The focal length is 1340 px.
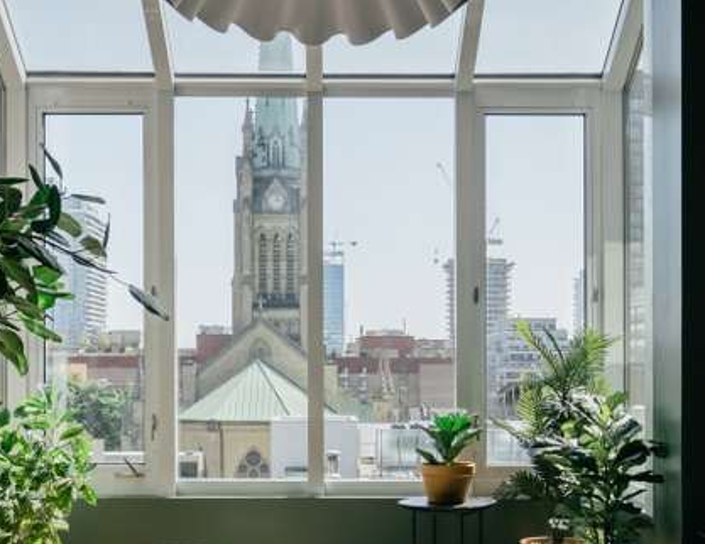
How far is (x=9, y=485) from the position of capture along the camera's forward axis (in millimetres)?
4931

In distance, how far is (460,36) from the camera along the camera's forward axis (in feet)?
19.7

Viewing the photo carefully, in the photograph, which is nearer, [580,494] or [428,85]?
[580,494]

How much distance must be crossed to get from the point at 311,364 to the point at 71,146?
1.48 meters

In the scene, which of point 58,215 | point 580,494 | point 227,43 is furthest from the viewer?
point 227,43

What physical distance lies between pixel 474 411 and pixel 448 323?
16.4 inches

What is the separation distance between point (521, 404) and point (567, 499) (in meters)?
0.84

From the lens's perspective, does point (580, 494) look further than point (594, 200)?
No

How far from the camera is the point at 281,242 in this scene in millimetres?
6153

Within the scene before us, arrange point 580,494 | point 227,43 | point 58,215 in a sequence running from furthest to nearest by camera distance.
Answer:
point 227,43, point 580,494, point 58,215

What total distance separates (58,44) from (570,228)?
8.11ft

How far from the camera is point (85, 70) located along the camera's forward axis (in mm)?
6045

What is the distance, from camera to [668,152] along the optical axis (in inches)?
197

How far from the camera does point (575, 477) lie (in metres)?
5.02

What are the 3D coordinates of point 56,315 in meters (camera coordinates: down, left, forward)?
(0.19, 1.34, 6.01)

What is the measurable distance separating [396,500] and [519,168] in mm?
1631

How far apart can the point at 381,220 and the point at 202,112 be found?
96 centimetres

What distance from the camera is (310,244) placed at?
6.13 meters

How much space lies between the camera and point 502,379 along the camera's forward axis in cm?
617

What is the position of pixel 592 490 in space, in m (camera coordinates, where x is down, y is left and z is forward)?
(0.82, -0.90, 5.03)

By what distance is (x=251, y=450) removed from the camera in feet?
19.9

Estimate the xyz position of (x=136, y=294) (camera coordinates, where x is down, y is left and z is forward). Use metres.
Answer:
(0.06, 0.58, 3.57)

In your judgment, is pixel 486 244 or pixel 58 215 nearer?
pixel 58 215
